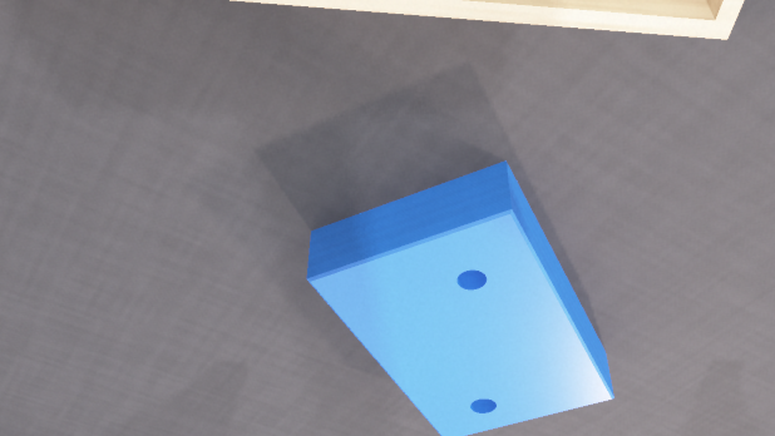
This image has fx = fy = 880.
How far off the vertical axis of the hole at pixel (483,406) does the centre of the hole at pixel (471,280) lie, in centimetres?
Roughly 4.2 cm.

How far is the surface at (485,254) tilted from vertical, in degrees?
Roughly 90 deg.

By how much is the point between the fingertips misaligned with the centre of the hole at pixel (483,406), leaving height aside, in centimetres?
Roughly 2.5 cm.

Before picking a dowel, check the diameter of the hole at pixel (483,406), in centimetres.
Roughly 0.6 cm.

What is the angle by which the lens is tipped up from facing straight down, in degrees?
Roughly 44 deg.

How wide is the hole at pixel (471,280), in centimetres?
Roughly 0.5 cm.

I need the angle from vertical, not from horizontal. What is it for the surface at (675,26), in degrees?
Roughly 90 deg.

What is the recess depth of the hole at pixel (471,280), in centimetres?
Roughly 0.4 cm.

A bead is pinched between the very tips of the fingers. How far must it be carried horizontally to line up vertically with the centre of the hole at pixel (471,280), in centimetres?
Roughly 1.9 cm.

